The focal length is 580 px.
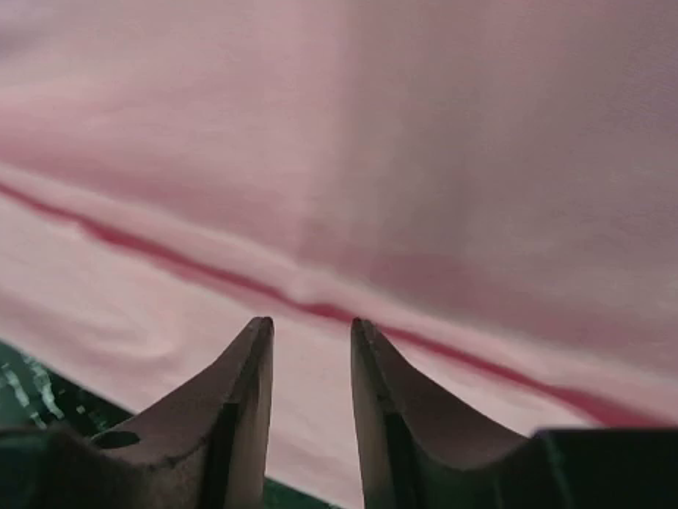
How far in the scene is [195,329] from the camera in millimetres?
231

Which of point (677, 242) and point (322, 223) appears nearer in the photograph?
point (677, 242)

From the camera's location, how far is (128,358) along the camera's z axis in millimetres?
268

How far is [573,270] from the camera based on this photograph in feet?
0.48

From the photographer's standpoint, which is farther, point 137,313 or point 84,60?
point 137,313

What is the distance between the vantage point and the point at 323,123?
0.15 metres

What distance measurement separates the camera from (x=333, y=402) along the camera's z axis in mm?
212

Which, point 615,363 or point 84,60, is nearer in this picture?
point 615,363

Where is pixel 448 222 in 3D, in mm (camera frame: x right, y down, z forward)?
(29, -9, 154)

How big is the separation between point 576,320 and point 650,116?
0.06m

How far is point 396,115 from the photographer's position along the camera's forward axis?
0.14 metres

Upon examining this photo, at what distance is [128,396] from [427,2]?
0.792 feet

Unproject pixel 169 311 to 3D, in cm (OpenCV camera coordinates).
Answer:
(-6.9, 2.3, 23.0)

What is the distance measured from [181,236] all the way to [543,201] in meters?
0.12

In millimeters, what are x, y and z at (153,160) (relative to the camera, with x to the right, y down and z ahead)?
(-62, -31, 188)

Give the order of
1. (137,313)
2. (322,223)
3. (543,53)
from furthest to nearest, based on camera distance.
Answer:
(137,313), (322,223), (543,53)

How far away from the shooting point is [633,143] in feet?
0.41

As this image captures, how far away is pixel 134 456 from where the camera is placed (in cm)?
6.6

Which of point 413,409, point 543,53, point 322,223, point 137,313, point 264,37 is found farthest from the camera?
point 137,313

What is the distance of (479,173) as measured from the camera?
14.3 centimetres

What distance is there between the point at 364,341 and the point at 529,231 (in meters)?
0.05

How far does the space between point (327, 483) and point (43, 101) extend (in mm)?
186

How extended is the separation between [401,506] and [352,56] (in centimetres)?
10.7
